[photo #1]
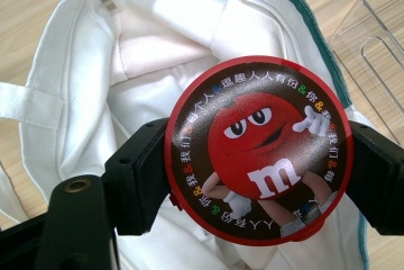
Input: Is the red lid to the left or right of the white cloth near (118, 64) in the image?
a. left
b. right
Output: b.
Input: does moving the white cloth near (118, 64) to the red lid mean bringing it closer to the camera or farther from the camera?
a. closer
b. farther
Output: a.
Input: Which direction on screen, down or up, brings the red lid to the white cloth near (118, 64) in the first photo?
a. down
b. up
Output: b.
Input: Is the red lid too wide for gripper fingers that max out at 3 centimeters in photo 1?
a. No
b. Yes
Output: b.
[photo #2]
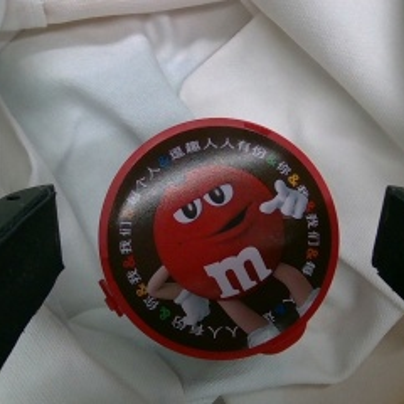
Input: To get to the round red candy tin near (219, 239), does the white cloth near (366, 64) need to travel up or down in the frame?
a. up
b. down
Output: b.
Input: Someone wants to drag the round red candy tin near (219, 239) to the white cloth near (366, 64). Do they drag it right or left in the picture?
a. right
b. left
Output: a.
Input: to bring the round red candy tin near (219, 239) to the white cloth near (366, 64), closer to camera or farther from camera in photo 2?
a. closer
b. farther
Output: b.
